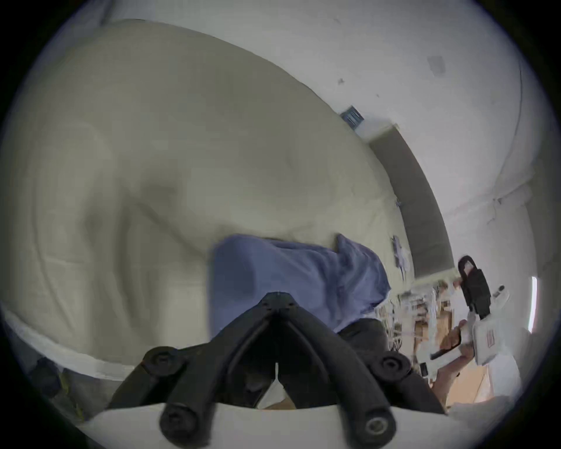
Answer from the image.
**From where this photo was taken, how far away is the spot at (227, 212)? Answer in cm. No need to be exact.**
about 21cm

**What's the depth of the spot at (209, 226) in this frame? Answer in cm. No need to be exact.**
about 19cm

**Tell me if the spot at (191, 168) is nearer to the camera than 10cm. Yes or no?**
no

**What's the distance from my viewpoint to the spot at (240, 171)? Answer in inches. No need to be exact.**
about 9in

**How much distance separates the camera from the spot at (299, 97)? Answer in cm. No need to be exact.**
about 56cm

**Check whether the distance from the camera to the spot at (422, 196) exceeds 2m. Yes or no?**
no

